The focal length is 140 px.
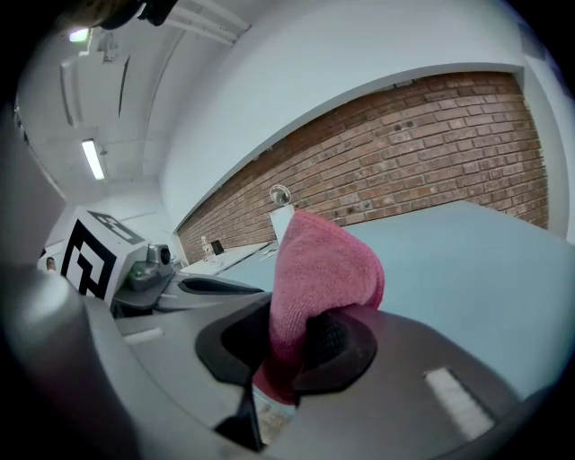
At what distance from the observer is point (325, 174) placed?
2.459 feet

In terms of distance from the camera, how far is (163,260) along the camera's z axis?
0.357ft

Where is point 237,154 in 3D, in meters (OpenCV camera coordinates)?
(-0.383, -0.531, 0.906)

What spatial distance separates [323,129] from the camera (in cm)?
67.8

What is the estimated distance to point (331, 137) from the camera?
0.671 m

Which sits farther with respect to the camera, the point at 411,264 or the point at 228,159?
the point at 228,159

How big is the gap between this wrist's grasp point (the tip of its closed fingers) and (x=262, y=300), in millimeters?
25

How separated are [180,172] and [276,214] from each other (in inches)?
76.79

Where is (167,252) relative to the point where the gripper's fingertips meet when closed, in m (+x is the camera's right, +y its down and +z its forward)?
(-0.121, -0.026, 0.008)

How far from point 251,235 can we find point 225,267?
513 mm

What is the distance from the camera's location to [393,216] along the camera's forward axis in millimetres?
590

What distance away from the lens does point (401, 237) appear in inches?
14.41

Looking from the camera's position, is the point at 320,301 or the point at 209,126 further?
the point at 209,126

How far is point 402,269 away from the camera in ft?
0.760

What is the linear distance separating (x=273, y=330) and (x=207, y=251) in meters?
1.031

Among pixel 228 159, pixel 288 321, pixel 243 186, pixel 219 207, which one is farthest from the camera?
pixel 219 207

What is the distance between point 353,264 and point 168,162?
3.223m

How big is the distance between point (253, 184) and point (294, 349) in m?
1.119

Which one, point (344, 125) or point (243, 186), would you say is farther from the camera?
point (243, 186)

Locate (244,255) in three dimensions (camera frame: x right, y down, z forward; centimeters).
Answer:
(-30.8, 20.1, 90.6)

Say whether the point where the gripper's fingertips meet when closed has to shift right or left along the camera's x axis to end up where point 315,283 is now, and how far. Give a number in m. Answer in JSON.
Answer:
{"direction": "right", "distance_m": 0.024}

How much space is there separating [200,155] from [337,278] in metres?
1.673

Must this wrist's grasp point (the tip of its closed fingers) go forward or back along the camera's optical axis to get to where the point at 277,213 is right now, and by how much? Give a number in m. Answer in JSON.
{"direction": "forward", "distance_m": 0.594}

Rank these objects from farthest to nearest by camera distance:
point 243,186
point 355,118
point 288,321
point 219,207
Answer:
point 219,207 → point 243,186 → point 355,118 → point 288,321

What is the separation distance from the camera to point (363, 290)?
8.0 centimetres

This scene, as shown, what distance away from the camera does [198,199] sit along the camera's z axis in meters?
1.421

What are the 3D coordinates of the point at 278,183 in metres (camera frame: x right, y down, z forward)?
(-0.080, -0.306, 0.942)
